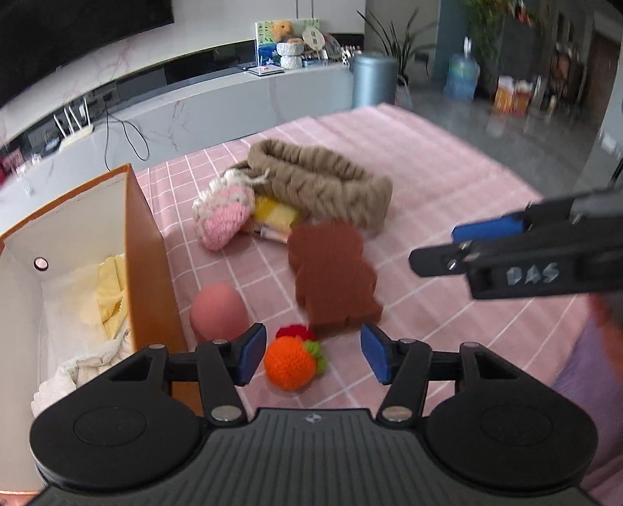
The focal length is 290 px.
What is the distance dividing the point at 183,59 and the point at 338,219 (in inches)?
59.59

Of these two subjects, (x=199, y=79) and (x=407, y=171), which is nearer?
(x=407, y=171)

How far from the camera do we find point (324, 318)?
234mm

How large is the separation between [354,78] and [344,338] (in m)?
1.567

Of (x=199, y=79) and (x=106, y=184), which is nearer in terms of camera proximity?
(x=106, y=184)

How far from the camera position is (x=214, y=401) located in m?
0.066

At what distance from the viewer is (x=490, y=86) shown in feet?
6.444

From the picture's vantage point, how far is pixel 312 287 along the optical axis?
0.254 m

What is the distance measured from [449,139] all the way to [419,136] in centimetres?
7.1

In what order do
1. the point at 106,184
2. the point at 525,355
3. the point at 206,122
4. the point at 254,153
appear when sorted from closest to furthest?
the point at 525,355, the point at 106,184, the point at 254,153, the point at 206,122

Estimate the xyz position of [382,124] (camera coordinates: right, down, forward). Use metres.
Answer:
(0.150, -0.291, 0.561)

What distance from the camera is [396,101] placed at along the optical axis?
1534mm

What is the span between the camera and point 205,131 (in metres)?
1.281

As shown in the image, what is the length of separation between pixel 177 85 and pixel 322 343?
1.596 meters

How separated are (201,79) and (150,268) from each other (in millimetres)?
1530

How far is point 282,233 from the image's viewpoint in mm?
320

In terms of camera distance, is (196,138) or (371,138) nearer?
(371,138)

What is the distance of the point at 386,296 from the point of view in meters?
0.285

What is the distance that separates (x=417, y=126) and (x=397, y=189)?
27.0cm

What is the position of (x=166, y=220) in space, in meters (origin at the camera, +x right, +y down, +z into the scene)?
(-0.202, -0.055, 0.365)

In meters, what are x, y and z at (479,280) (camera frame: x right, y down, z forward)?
(0.071, 0.008, 0.109)

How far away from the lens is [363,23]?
4.679 ft

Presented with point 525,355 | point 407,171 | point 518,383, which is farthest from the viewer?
point 407,171
